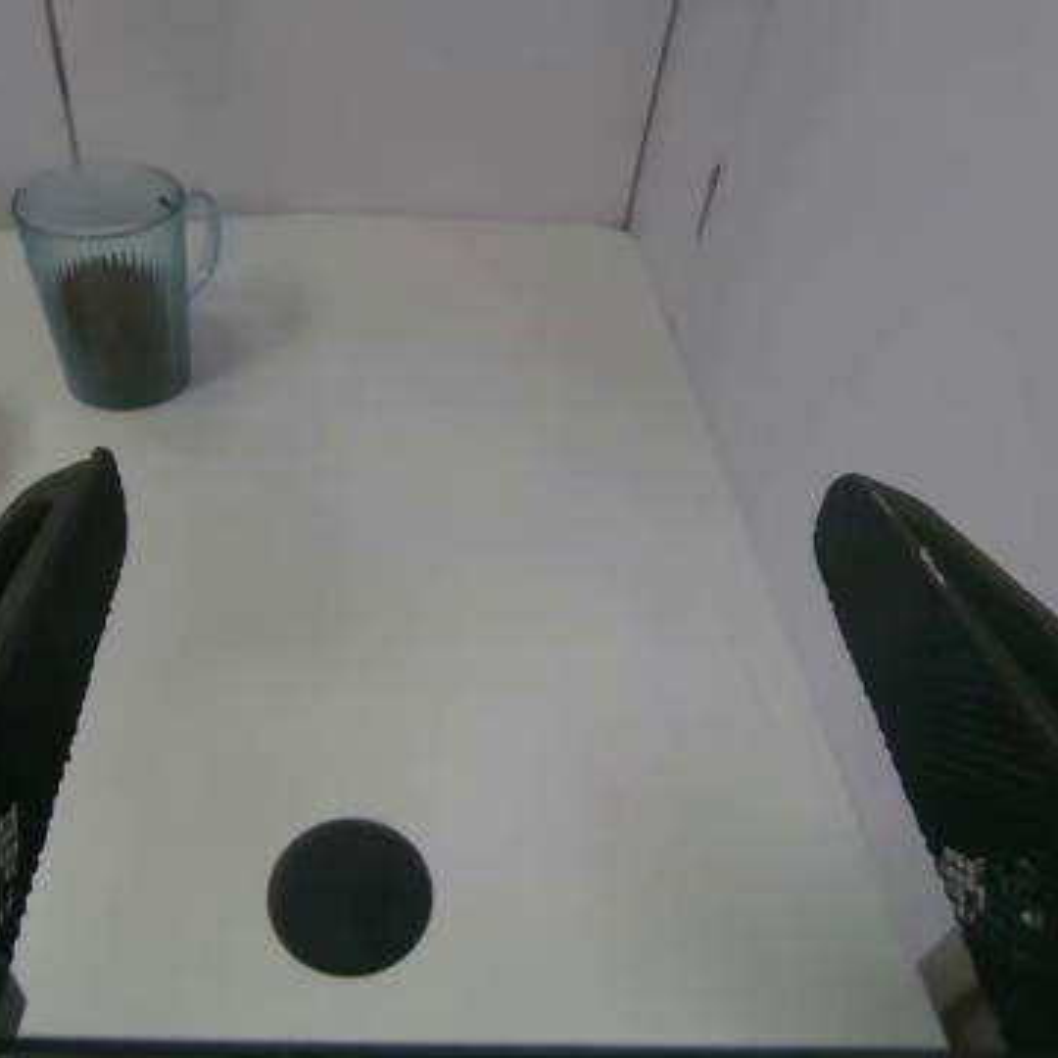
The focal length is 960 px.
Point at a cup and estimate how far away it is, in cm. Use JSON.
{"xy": [95, 245], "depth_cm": 45.7}
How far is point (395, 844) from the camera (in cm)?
36.1
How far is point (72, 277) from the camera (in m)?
0.471
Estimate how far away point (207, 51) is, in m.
0.626
